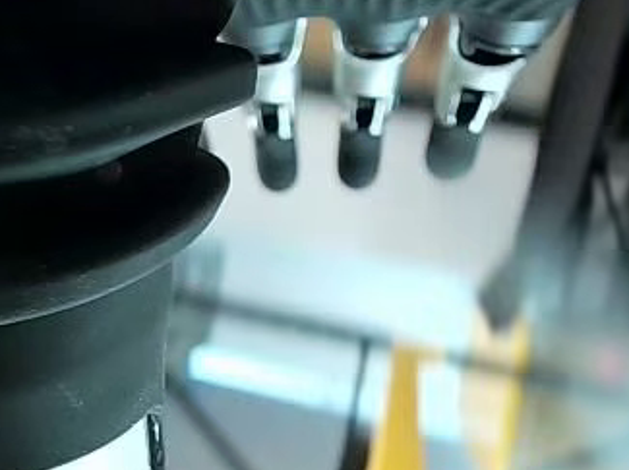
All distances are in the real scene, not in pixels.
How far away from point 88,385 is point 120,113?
0.035 meters

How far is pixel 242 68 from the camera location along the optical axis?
6.4 centimetres

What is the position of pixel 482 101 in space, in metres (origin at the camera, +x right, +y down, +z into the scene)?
(0.041, -0.033, 0.148)

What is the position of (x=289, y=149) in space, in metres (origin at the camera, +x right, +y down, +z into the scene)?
(-0.008, -0.026, 0.177)

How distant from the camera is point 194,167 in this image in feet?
0.221

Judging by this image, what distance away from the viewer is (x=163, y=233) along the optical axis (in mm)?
62

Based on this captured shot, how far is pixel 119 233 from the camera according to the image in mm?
59

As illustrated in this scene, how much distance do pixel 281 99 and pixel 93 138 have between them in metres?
0.107

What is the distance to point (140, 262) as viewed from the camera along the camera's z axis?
2.38 inches

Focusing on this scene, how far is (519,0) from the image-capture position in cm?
9.5

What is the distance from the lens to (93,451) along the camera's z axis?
7.3 cm

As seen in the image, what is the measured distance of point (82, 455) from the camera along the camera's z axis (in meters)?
0.072

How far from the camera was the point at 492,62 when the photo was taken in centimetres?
13.2

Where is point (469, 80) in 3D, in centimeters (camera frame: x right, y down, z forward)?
(3.7, -3.7, 14.2)
